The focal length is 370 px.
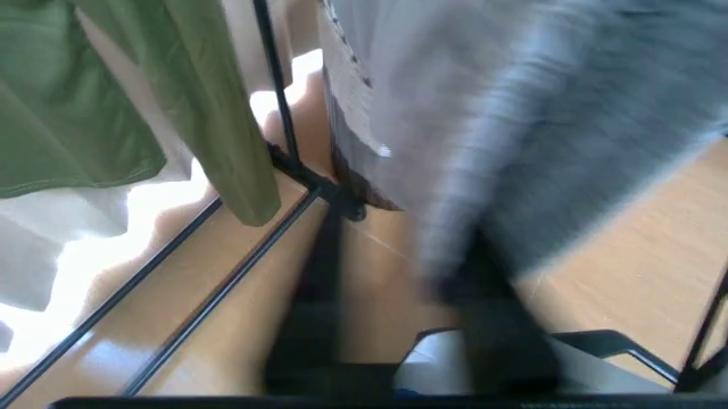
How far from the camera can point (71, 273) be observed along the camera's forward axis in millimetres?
740

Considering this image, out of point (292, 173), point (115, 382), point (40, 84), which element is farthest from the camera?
point (292, 173)

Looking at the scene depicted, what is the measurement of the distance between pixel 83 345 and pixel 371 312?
53.7cm

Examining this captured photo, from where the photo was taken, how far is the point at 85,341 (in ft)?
2.25

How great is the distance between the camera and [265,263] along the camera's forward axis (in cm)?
77.7

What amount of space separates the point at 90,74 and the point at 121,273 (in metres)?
0.56

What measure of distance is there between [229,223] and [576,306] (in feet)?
2.45

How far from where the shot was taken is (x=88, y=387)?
2.152 feet

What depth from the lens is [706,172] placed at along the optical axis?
934 mm

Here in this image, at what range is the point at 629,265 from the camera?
2.631 ft

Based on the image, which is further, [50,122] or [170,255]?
[170,255]

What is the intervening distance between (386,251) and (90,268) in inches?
23.72

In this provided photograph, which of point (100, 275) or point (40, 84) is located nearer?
point (40, 84)

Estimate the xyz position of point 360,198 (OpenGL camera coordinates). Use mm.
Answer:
(3, 11, -830)

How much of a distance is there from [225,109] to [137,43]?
9.2 cm

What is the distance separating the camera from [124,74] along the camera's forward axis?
1.136ft

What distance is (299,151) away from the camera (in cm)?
89.9

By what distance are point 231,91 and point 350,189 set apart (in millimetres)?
483

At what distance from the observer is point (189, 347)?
69.5 cm

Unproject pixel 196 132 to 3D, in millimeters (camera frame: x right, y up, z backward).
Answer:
(-157, 68, -361)

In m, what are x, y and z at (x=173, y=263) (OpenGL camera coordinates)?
(-0.379, -0.124, -0.765)

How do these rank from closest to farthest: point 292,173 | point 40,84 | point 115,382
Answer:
point 40,84, point 115,382, point 292,173

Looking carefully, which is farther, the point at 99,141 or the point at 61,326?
the point at 61,326
